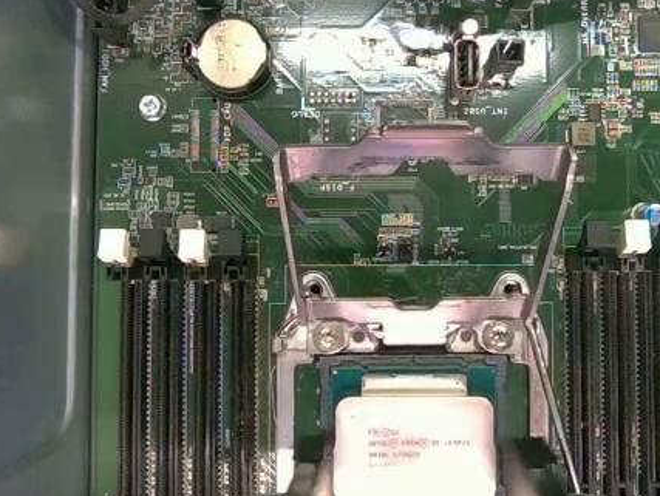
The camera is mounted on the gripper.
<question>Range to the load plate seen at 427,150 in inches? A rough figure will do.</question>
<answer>About 7 inches from the camera.</answer>
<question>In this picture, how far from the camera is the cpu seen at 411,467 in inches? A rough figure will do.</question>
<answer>It's 6 inches away.</answer>
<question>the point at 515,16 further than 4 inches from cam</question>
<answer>yep</answer>
